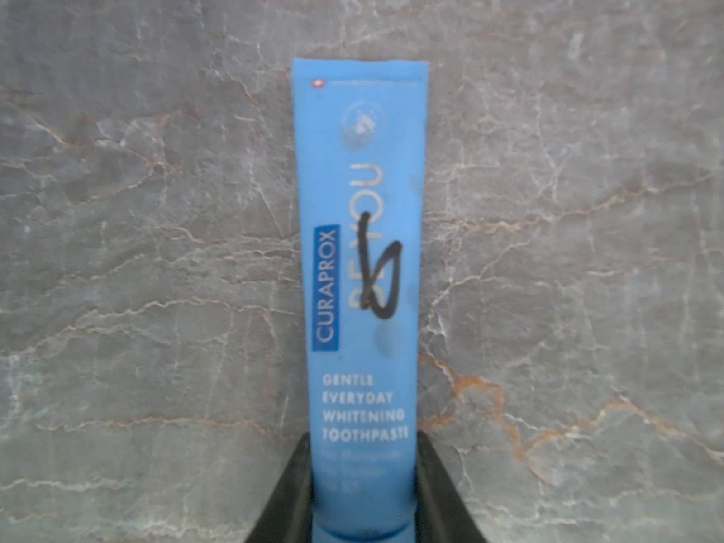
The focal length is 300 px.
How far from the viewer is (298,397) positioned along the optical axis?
4.00 inches

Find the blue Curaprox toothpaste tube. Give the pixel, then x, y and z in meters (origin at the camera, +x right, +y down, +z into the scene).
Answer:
(359, 235), at (-0.001, -0.009, 0.085)

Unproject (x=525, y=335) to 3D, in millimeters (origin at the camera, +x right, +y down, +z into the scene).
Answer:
(55, 20, 102)

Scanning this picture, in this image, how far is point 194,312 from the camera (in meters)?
0.10

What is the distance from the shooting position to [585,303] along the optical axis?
10.3 centimetres

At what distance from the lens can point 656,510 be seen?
0.10m

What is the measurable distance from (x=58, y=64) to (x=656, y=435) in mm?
246

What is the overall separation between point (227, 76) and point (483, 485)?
161 millimetres

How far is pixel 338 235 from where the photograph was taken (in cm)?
8.6

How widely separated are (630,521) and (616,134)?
0.12 metres

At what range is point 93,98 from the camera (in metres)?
0.12

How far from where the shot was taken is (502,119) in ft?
0.36

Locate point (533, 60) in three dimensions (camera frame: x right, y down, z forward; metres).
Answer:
(0.063, -0.072, 0.112)

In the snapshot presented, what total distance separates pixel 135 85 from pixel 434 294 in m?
0.13

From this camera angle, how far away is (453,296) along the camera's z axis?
4.08 inches
